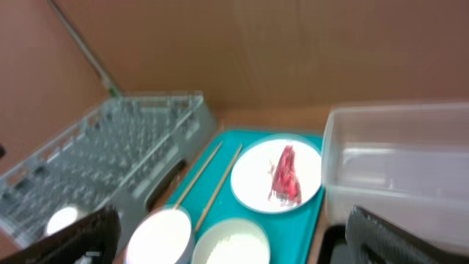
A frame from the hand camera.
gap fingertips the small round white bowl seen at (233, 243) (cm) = 34.1
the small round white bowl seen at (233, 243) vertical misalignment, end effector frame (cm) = 26.6 down
